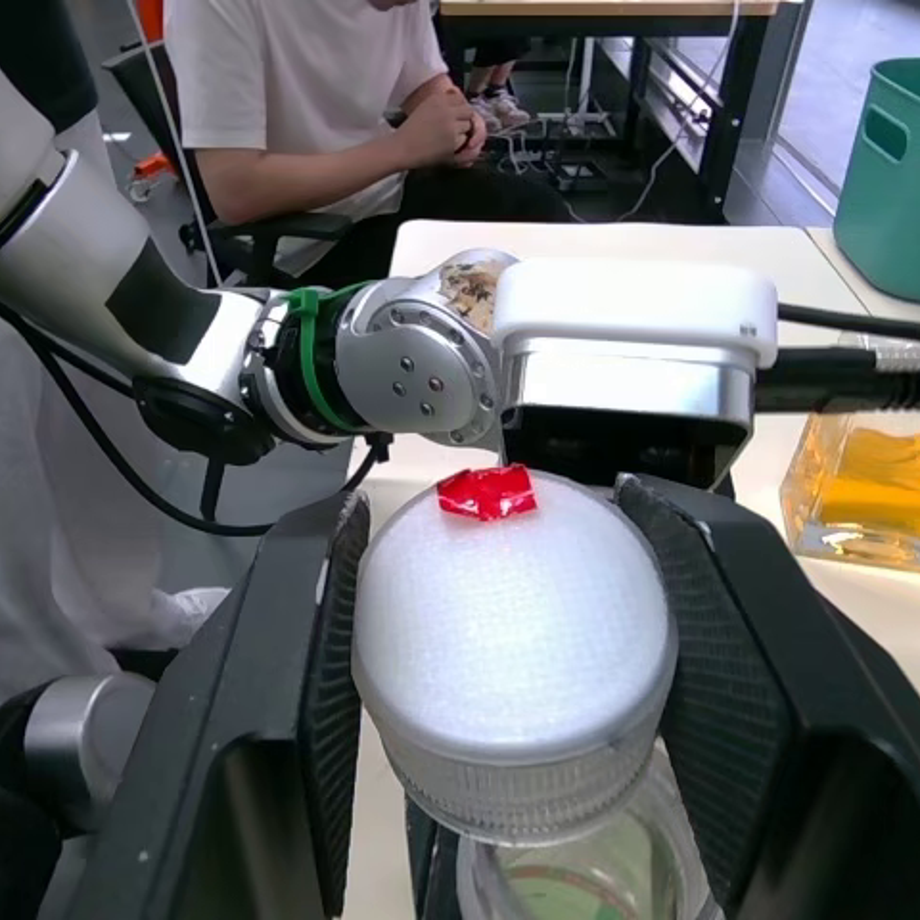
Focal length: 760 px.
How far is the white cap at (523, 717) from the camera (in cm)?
8.2
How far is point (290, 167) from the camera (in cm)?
98.1
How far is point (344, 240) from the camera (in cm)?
107.3
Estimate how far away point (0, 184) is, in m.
0.250
